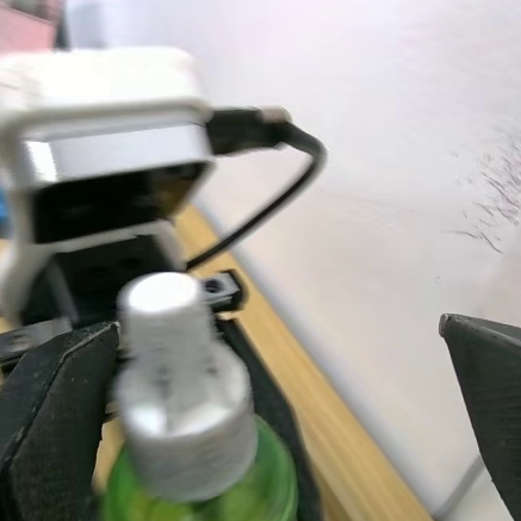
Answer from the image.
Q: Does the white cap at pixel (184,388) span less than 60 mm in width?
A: yes
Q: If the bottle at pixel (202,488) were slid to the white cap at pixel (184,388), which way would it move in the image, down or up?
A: up
